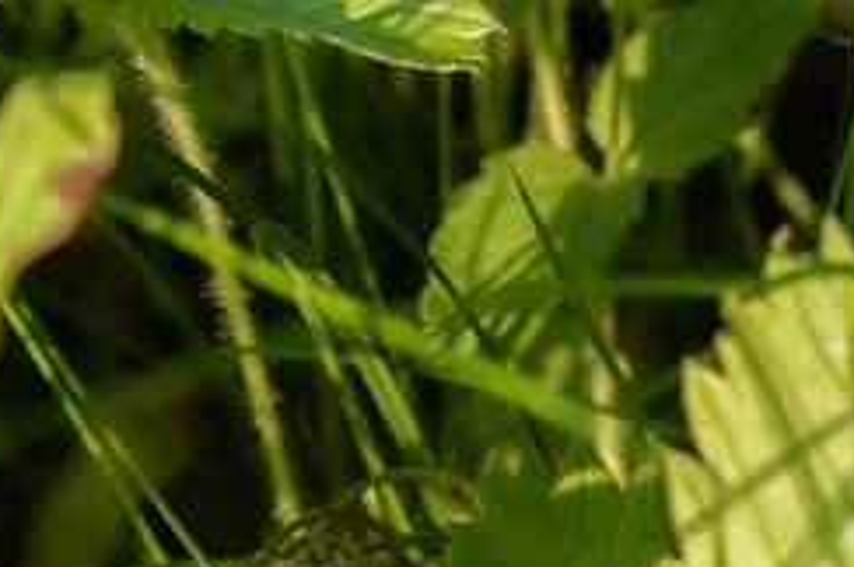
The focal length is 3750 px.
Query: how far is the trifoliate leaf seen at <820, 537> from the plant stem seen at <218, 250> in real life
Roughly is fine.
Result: 6 centimeters
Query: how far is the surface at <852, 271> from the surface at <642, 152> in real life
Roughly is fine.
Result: 7 centimeters
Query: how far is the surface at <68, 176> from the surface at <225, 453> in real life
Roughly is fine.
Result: 13 centimeters
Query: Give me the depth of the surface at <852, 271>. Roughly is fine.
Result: 26 centimeters
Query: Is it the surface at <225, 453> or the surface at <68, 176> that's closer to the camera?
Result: The surface at <68, 176>
